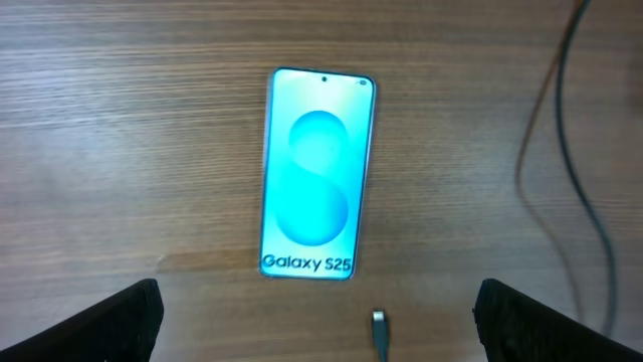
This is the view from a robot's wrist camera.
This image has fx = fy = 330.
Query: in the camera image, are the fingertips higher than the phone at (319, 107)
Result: no
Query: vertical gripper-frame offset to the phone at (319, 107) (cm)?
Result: 2.1 cm up
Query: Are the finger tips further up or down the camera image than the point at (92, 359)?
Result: up
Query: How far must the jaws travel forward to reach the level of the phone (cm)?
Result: approx. 14.8 cm
